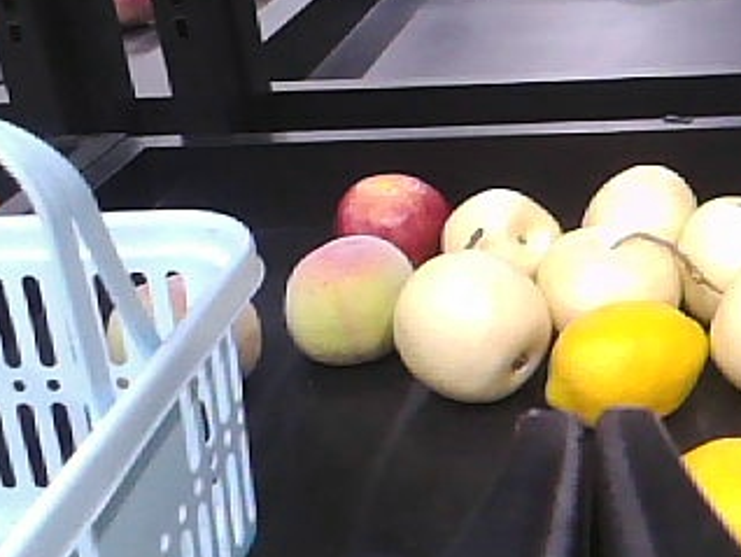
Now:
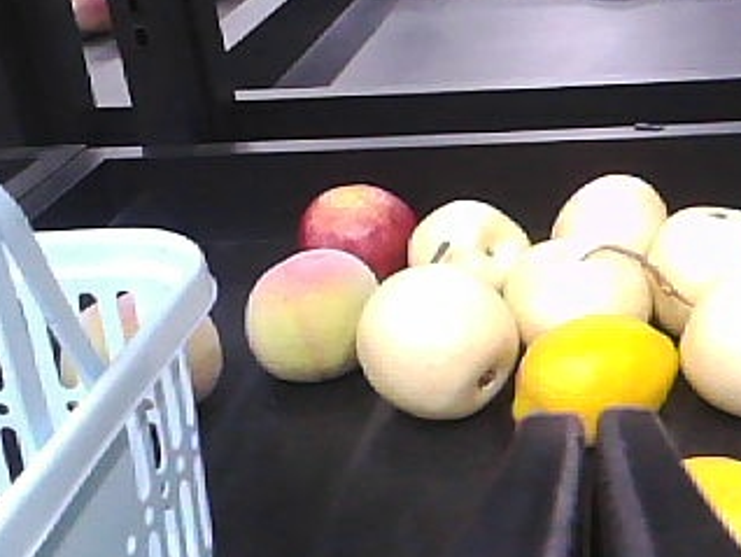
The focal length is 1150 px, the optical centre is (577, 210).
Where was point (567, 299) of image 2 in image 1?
[599, 285]
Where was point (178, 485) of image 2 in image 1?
[225, 459]
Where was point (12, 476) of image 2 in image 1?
[64, 450]
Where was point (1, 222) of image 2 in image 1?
[70, 198]
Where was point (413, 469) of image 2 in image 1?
[448, 449]
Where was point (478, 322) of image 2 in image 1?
[512, 308]
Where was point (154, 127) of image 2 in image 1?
[194, 116]
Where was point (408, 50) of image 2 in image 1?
[439, 43]
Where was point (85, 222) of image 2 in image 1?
[134, 205]
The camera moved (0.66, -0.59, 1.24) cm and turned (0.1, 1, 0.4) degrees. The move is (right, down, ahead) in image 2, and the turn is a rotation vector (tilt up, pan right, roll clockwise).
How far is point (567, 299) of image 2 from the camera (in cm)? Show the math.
Match in image 1: (599, 285)
Lens distortion: small
Without the rotation = (599, 285) rotated by (-0.1, -1, -0.4) degrees = (579, 287)
Shift in x = 579 - 567 = 12 px
Pixels from centre = 579 - 577 = 2 px
Depth = (focal length * move right - pixels from centre * move ahead) / shift = (1150 * 0.66 - 2 * 1.24) / 12 = (759 - 2.48) / 12 = 756.52 / 12 = 63.0 cm
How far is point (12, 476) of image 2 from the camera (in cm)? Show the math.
Match in image 1: (64, 450)
Lens distortion: too large to triangulate
Estimated depth: about 54.0 cm
